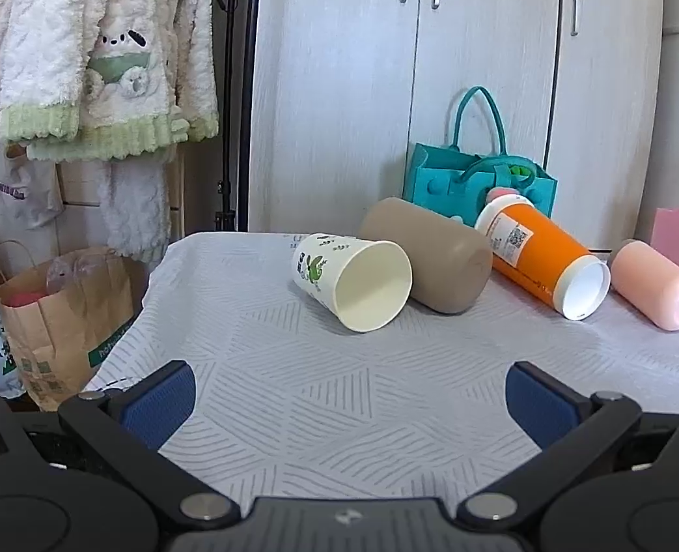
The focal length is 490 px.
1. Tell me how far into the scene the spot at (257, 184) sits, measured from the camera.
1.025 meters
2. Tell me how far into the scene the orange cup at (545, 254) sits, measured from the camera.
0.406 meters
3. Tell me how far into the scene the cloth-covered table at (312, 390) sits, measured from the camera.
0.290 meters
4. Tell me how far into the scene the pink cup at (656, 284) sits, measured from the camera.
0.392 meters
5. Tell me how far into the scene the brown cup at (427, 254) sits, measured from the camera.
0.381 meters
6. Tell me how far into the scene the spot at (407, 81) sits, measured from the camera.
0.974 meters
